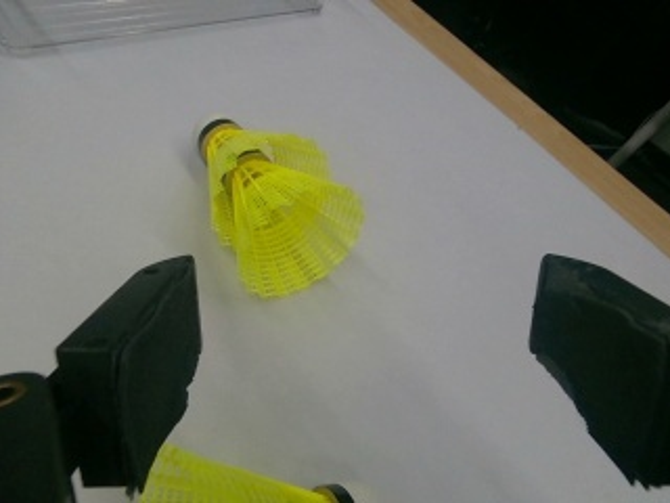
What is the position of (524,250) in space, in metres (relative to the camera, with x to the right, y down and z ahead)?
(0.122, -0.001, 0.296)

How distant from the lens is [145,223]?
222mm

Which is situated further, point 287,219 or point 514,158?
point 514,158

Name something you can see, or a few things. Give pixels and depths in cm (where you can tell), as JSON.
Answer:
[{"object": "clear tray", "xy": [135, 17]}, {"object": "yellow shuttlecock", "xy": [275, 206], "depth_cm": 21.9}]

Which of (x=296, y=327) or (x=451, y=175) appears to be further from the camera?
(x=451, y=175)

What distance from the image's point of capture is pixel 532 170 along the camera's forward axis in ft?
1.15

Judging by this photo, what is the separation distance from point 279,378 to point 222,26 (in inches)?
10.78

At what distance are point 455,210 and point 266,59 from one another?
17.6 cm

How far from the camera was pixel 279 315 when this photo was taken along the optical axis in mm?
216

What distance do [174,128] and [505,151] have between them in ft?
0.80

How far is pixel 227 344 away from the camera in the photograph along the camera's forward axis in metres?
0.20

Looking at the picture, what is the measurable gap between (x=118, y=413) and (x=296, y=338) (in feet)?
0.50

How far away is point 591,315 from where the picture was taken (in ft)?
0.26

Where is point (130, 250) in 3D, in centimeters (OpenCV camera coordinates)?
(-9.6, 0.0, 21.1)

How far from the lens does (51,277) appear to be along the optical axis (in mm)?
192

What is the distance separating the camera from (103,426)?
0.06 meters

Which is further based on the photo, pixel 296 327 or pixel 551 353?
pixel 296 327

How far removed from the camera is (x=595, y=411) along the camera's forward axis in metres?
0.08
